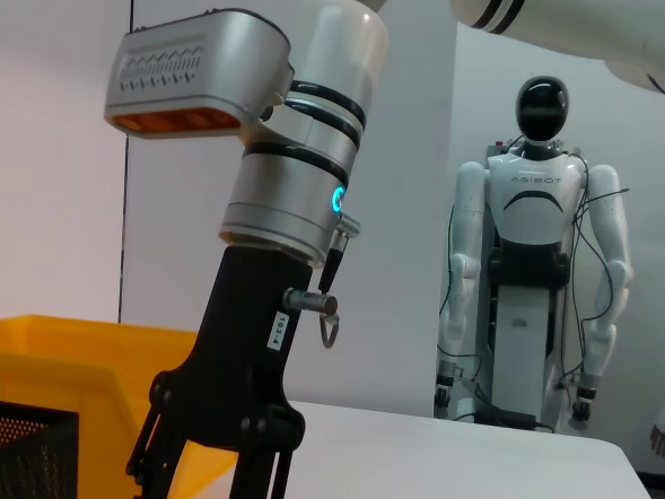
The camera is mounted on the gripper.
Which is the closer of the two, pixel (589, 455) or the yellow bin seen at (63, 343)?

yellow bin seen at (63, 343)

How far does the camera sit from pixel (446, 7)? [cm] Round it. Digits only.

78

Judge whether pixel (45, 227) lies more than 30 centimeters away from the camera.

yes

